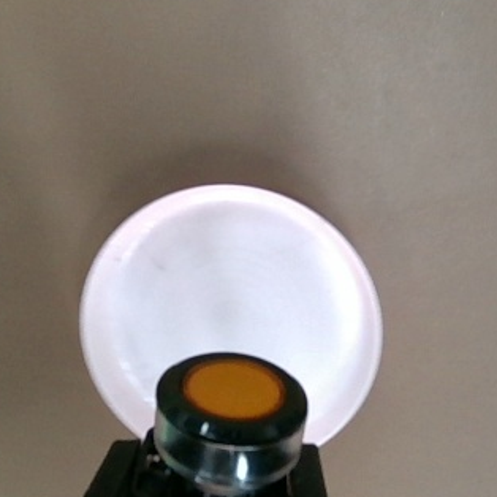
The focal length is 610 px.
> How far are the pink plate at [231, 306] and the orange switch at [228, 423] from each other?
about 0.257 m
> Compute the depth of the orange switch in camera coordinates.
about 0.129 m
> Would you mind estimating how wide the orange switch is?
about 0.033 m
